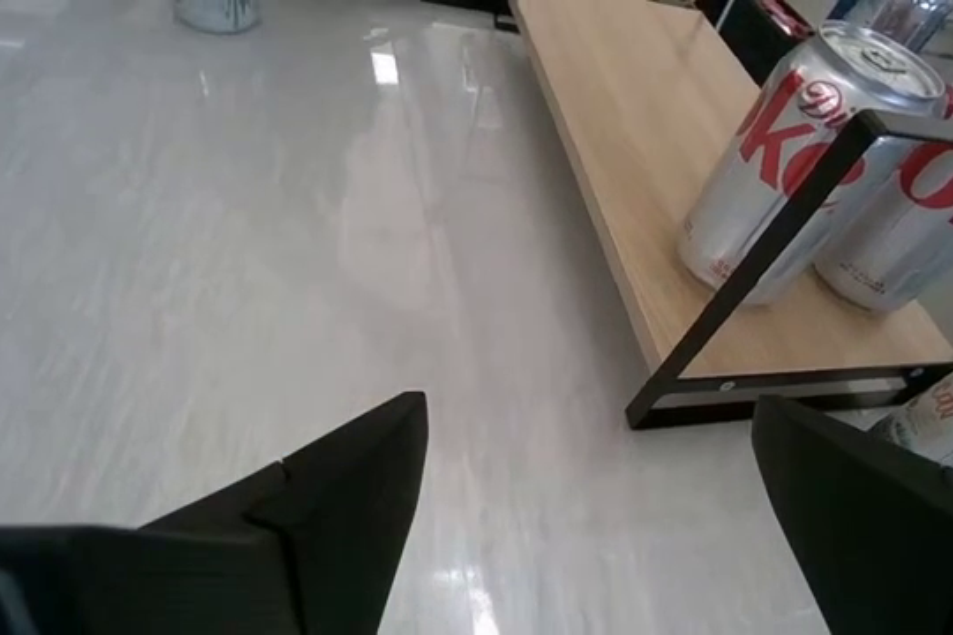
Give the two-axis move, ignoring depth, that centers the gripper on the can at pixel (x=847, y=71).
A: 11.0 centimetres left, 6.9 centimetres up B: 11.0 centimetres right, 6.9 centimetres down C: 11.0 centimetres right, 6.9 centimetres up D: 11.0 centimetres left, 6.9 centimetres down
C
The silver lid at pixel (x=895, y=71), left of the hand or right of it?
A: left B: right
B
What forward distance along the gripper's pointing direction separates the fingertips from the silver lid at pixel (x=895, y=71)?
A: 31.6 centimetres B: 15.1 centimetres
B
Is the can at pixel (x=847, y=71) still farther away than 20 centimetres along the line the tool tip is pointing?
A: No B: Yes
A
Tell me the up/down offset of the silver lid at pixel (x=895, y=71) relative to the end effector's line of sight in the wrist image.
A: 6.9 centimetres up B: 6.9 centimetres down
A
